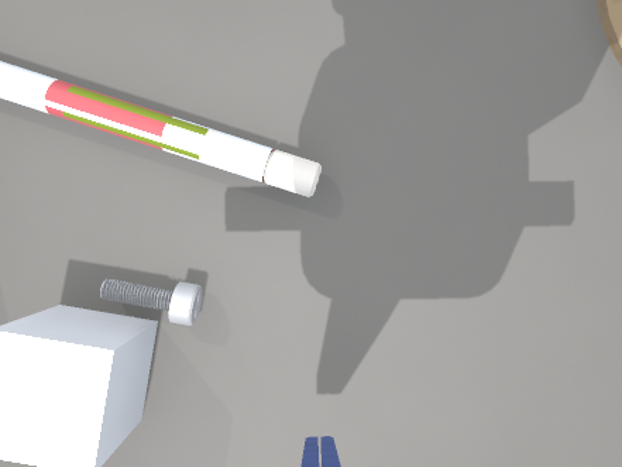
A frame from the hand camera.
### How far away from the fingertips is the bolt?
5.2 cm.

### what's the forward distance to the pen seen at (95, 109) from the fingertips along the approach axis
1.2 cm.

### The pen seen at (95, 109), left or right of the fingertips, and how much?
6.1 cm to the left.

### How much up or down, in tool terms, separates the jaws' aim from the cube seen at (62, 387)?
1.9 cm up.

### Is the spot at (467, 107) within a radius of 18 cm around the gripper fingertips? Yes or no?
Yes.

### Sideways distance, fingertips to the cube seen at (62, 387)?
5.9 cm to the left.

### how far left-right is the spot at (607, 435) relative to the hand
8.4 cm to the right.

